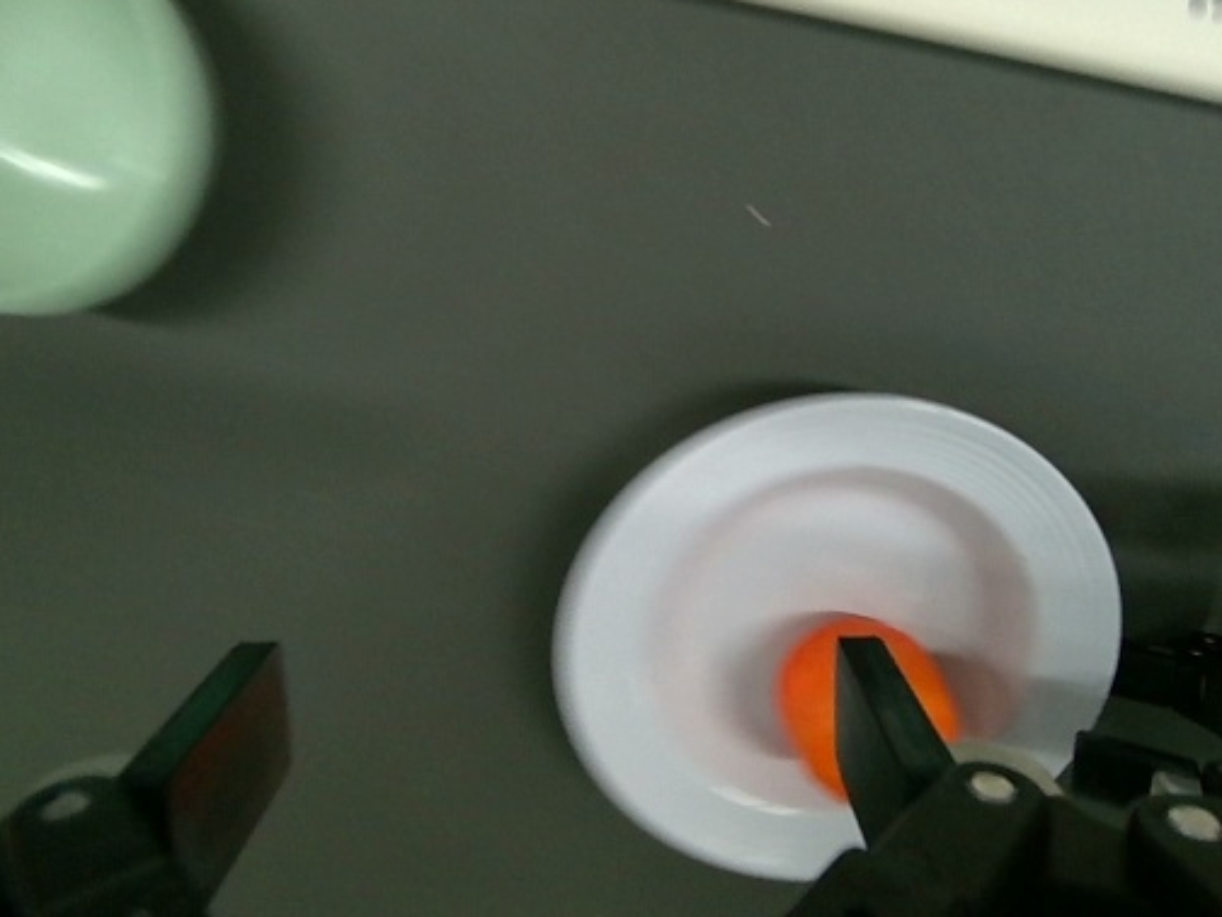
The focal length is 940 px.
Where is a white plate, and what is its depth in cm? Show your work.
Pixel: (910, 515)
Opposite edges: (570, 734), (1086, 512)
Size in the image = sqrt((1086 - 570)**2 + (734 - 512)**2) = 562 px
Physical size ~ 21.8 cm
Distance from the camera = focal length * physical size / size in the image = 940 * 21.8 / 562 = 36.5 cm
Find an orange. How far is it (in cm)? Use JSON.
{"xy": [806, 680], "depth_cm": 37.8}
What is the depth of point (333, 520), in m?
0.39
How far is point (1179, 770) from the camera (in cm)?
36.1
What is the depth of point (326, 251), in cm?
35.5
